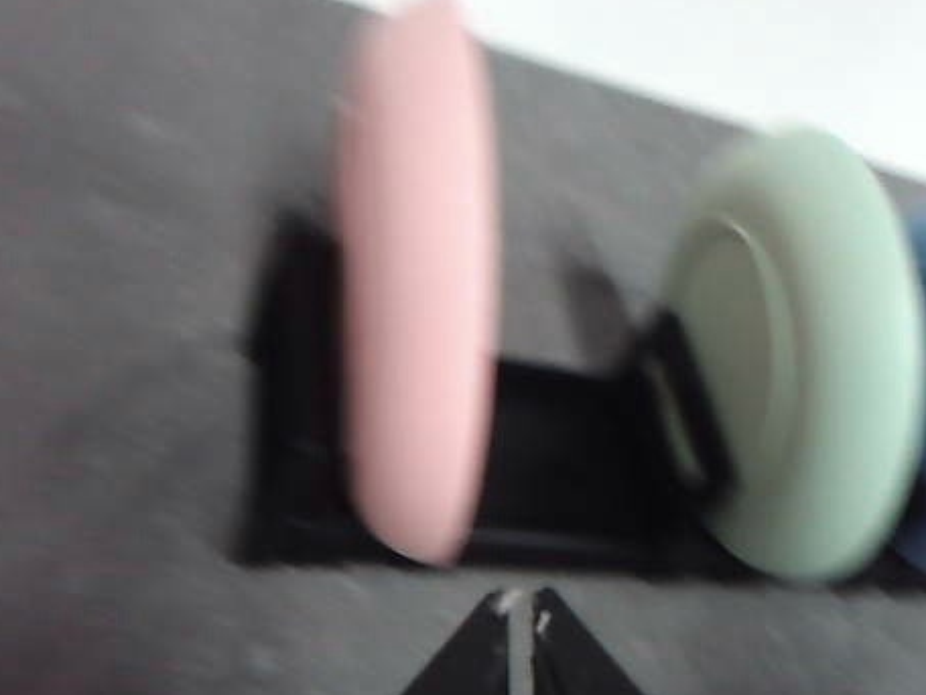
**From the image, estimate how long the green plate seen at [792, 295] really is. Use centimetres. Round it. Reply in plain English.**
In real life, the green plate seen at [792, 295] is about 18 cm long.

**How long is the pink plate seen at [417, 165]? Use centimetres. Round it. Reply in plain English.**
In real life, the pink plate seen at [417, 165] is about 17 cm long.

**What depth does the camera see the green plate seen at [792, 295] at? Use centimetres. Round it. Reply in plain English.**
The distance from the camera to the green plate seen at [792, 295] comes out to 34 cm.

